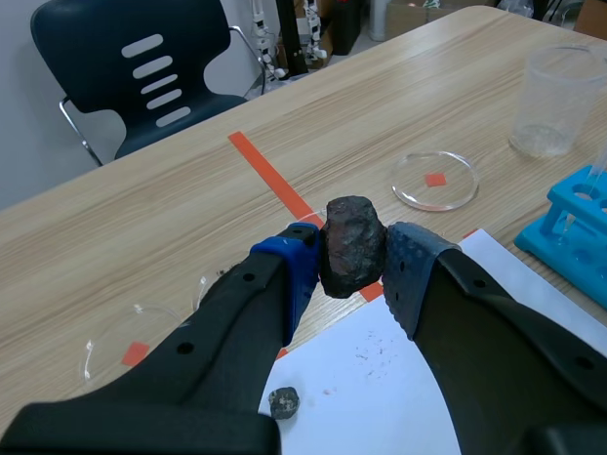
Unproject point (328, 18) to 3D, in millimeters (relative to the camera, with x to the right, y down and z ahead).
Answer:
(144, -1201, 2212)

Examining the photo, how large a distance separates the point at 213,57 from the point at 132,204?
30.55 inches

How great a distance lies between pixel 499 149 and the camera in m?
0.439

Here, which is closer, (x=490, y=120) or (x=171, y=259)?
(x=171, y=259)

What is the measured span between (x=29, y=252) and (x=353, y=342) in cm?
38.1

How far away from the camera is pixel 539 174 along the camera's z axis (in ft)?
1.331

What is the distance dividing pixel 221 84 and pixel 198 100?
78.2 centimetres

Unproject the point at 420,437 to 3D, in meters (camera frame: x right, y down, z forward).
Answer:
(0.081, 0.145, 0.258)

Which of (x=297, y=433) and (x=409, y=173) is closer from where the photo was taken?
(x=297, y=433)

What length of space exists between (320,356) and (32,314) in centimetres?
29.1

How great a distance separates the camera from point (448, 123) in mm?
485

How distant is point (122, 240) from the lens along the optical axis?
0.429 metres

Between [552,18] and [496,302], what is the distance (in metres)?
2.350

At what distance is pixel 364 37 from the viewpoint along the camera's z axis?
241.7 cm

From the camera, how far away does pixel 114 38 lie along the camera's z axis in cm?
92.0

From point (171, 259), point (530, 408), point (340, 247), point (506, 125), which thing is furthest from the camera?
point (506, 125)

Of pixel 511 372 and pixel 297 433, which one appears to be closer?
pixel 511 372

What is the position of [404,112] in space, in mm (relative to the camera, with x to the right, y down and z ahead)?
(135, -153, 514)

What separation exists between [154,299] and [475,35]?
24.77 inches

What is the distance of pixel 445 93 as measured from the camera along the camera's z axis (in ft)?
1.738

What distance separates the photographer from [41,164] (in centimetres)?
118.2

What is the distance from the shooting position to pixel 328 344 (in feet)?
1.029

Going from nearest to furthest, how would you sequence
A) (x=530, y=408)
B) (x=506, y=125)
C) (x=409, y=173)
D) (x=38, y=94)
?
(x=530, y=408) → (x=409, y=173) → (x=506, y=125) → (x=38, y=94)
